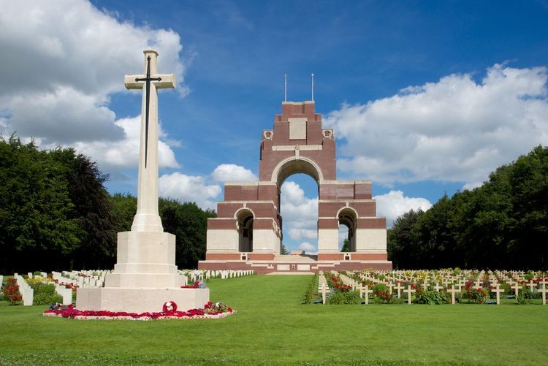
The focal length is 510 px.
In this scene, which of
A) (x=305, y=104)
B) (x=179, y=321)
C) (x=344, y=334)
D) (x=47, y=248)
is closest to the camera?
(x=344, y=334)

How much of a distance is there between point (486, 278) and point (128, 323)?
16.1 metres

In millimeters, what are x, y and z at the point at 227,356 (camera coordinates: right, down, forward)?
(-656, 2447, 7242)

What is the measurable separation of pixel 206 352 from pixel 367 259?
46413 millimetres

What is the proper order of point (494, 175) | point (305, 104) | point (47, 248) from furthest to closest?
point (305, 104) > point (494, 175) > point (47, 248)

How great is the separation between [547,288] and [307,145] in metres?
40.1

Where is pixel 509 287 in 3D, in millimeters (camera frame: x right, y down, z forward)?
(8907, 3950, 19375)

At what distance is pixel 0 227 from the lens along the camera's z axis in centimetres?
3344

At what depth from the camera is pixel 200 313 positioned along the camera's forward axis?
1196 centimetres

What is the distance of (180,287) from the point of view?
518 inches

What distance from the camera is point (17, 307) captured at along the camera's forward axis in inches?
585

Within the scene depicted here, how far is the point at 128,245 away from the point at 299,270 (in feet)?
126

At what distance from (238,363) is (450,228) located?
5642 cm

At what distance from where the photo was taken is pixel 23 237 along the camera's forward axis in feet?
111

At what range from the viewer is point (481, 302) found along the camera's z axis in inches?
641

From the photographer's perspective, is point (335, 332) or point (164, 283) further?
point (164, 283)

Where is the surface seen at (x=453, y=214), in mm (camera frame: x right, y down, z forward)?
(20561, 3601, 58750)

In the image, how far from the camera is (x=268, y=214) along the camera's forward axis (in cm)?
5509

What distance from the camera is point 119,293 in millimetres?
12148

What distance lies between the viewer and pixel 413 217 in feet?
245

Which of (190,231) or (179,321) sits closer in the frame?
(179,321)

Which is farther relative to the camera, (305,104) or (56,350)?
(305,104)

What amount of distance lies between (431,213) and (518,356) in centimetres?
5892
